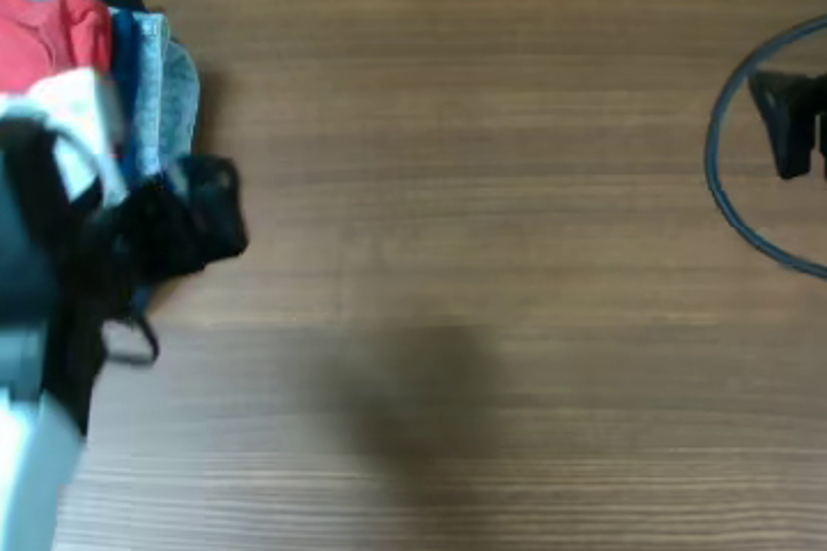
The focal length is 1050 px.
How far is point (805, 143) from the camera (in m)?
0.65
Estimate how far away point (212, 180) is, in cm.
64.8
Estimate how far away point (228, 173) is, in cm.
69.5
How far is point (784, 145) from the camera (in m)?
0.65
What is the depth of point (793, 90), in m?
0.63
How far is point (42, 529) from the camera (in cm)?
47.8
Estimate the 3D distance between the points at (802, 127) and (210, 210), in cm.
36.9
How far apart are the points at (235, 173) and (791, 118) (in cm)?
36.5
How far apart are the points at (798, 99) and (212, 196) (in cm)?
36.1
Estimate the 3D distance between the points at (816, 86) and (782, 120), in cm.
2.7
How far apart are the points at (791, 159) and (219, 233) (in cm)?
36.1
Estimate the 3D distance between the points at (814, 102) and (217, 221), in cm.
37.4
